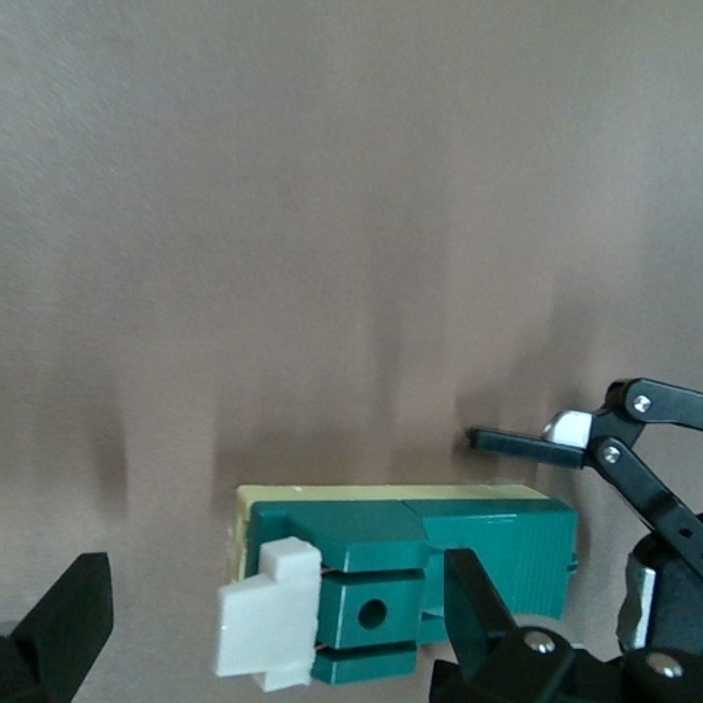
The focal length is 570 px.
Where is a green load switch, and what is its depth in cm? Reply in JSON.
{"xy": [381, 538], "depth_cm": 16.0}
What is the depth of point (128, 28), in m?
0.163
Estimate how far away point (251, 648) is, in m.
0.144
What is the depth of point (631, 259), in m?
0.241
